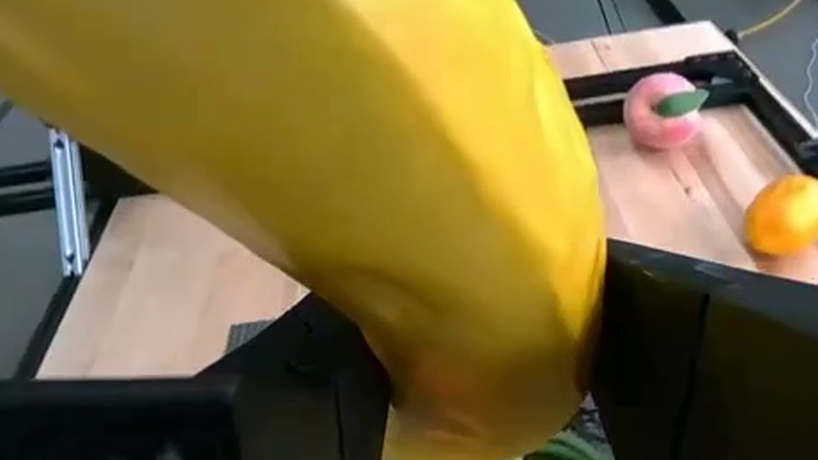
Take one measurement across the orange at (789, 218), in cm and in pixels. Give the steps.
Physical span ≈ 6.7 cm
Opposite edges: (789, 176), (789, 257)
Span in pixels = 257 − 176 = 81 px
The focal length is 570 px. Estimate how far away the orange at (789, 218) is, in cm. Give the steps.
Distance = focal length × physical span / span in pixels = 570 × 6.7 / 81 = 47.1 cm
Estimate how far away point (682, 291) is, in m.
0.067
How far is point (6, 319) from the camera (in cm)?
162.6
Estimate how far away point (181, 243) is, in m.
0.592
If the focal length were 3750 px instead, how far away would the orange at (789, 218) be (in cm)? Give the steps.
Distance = focal length × physical span / span in pixels = 3750 × 6.7 / 81 = 310.2 cm
